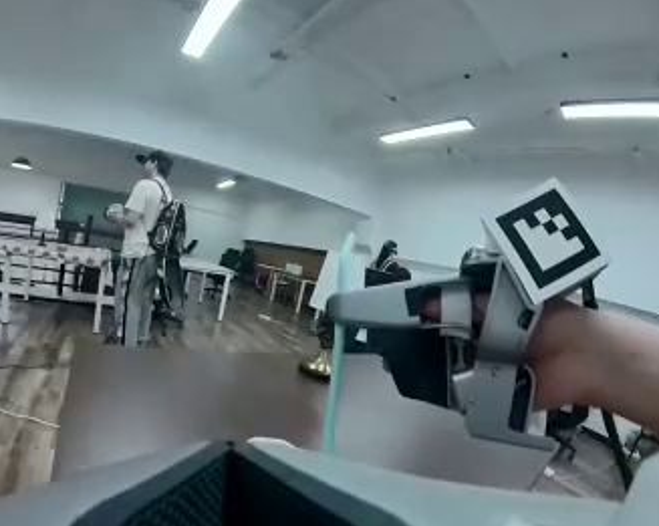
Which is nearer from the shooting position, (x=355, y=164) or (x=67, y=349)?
(x=67, y=349)

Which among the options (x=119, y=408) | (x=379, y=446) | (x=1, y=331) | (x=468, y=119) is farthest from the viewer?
(x=468, y=119)

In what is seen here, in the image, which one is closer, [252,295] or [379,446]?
[379,446]

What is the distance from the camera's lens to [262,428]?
0.524 metres

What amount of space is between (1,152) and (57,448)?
17.625 ft

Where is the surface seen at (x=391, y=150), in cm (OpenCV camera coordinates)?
(110.6, -189.6, 527.9)

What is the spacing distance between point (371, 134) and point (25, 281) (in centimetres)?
526.1

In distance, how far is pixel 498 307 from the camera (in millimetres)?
176

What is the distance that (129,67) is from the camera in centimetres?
283.6

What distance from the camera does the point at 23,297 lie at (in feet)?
7.676

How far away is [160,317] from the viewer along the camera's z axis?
3224 mm

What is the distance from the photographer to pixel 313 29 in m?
2.856

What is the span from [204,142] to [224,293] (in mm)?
2076

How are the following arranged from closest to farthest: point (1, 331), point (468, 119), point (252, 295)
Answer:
1. point (1, 331)
2. point (468, 119)
3. point (252, 295)

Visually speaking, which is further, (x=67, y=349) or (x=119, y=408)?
(x=67, y=349)

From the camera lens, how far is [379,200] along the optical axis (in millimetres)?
5557

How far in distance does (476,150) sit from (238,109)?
3.307 meters

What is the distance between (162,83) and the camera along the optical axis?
3137 millimetres

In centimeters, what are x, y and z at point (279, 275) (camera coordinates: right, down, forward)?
(-94.9, 22.8, 584.3)

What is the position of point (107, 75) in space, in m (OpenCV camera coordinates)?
(-2.415, -2.359, 2.693)

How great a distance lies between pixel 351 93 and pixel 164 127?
2.490 m

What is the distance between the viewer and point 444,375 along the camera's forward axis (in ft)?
0.763

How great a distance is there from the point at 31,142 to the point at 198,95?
8.968ft
